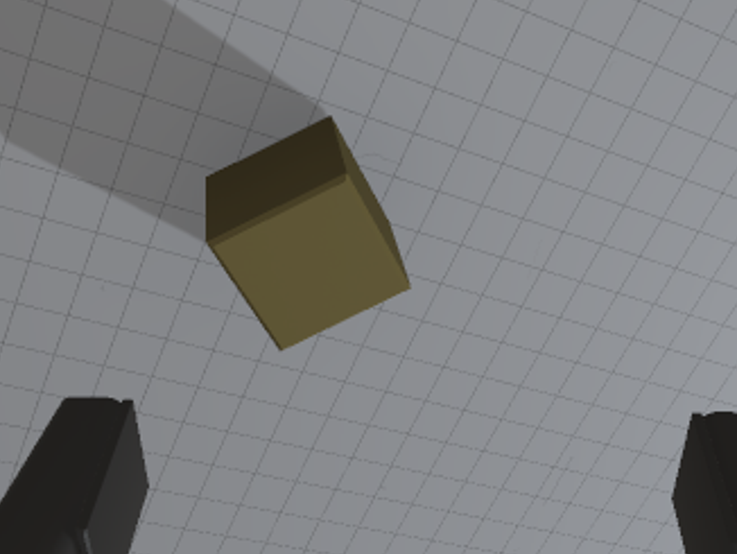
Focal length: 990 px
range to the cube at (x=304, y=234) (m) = 0.197
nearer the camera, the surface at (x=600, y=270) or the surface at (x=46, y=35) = surface at (x=46, y=35)
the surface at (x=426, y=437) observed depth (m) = 0.272
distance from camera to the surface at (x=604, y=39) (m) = 0.217
